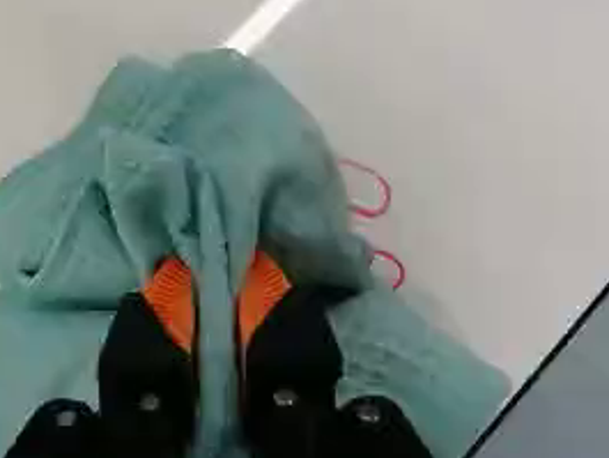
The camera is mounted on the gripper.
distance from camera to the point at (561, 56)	9.9 inches
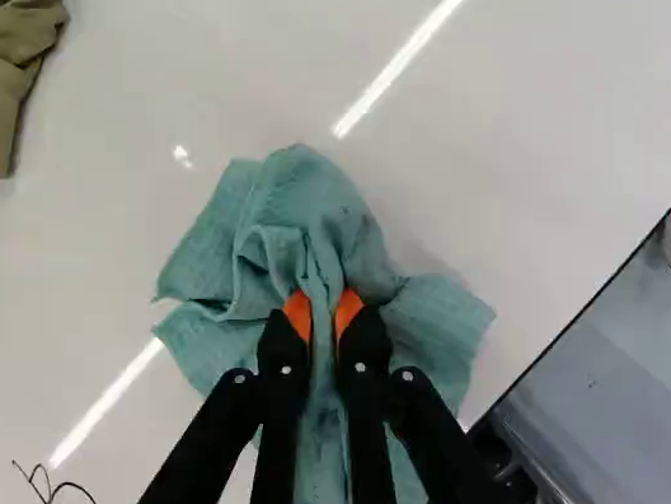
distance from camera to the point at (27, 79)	10.8 inches
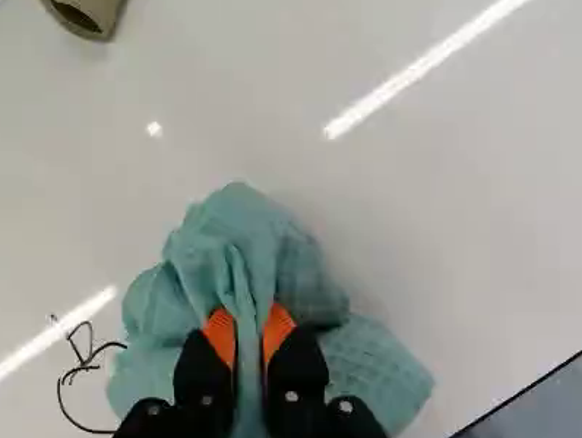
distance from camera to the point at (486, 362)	9.1 inches
